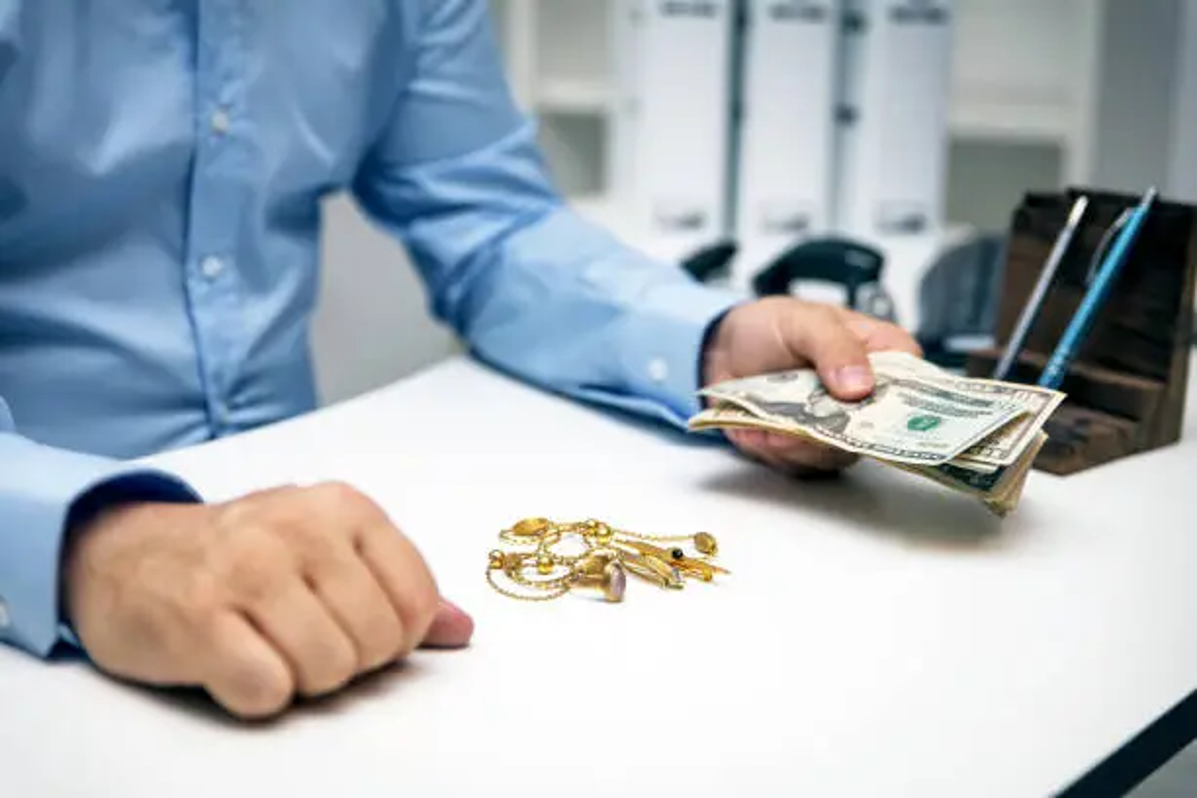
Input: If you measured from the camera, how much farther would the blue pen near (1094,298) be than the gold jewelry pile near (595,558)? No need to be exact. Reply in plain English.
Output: It's 164 mm farther away.
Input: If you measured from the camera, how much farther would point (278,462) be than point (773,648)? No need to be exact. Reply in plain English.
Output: It's 185 mm farther away.
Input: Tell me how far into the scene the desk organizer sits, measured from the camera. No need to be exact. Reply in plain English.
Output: Maybe 1098 mm.
